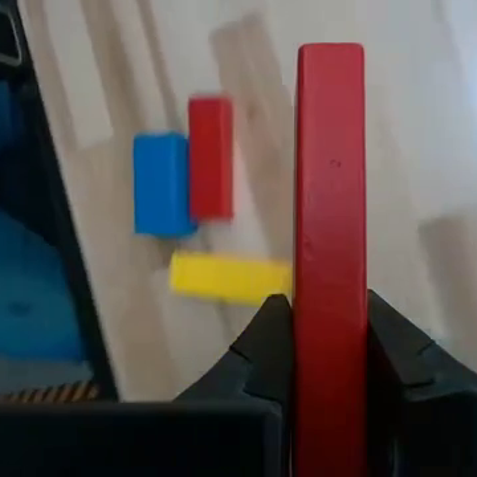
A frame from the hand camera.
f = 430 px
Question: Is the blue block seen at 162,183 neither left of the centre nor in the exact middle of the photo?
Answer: no

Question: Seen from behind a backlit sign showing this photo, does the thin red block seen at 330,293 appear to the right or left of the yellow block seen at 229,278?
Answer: left

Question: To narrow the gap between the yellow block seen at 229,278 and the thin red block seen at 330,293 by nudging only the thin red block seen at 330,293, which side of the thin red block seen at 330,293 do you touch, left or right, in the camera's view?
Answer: right

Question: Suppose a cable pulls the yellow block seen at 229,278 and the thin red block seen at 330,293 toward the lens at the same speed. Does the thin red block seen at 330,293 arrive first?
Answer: yes

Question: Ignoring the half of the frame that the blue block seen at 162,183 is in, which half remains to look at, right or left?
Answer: right

